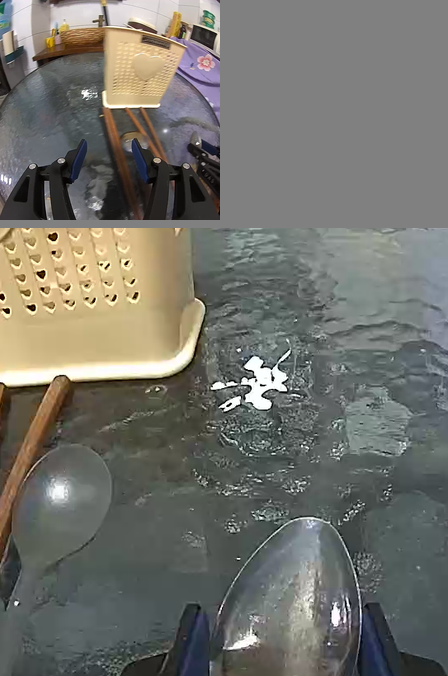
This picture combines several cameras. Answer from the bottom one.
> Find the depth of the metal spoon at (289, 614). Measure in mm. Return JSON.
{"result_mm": 118}
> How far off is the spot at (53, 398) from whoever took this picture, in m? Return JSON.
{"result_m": 0.202}
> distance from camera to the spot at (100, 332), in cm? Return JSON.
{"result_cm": 20.1}
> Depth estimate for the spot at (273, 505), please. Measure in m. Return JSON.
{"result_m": 0.160}
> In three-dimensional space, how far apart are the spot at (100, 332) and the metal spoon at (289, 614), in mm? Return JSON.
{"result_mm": 139}
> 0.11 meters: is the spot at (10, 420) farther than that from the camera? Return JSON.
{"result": true}
